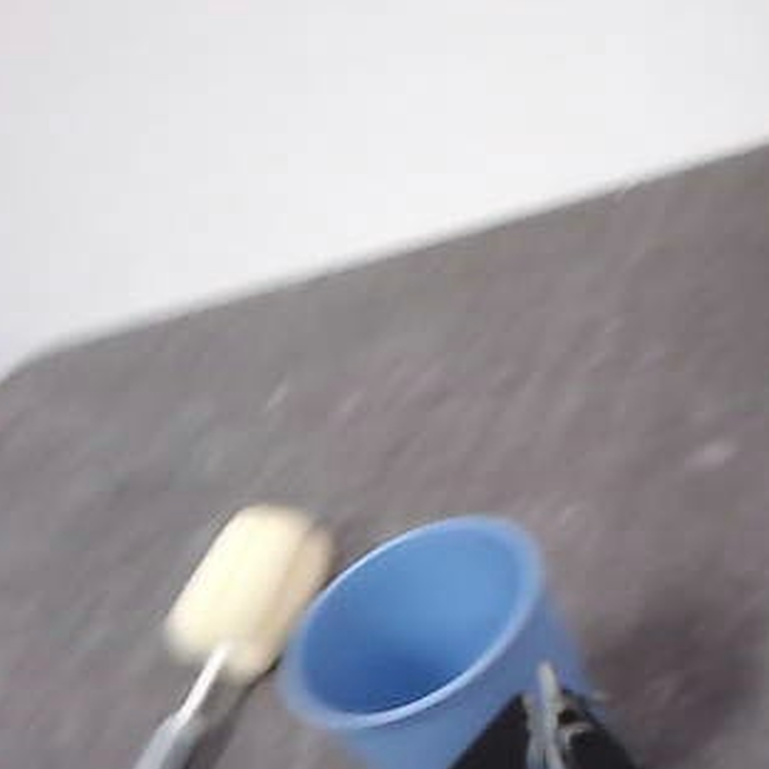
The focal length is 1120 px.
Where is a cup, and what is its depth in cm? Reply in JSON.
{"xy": [415, 636], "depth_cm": 38.1}
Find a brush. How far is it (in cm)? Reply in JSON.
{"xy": [217, 636], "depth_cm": 50.4}
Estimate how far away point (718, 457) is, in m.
0.507
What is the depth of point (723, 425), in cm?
52.3
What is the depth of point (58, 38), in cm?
82.7
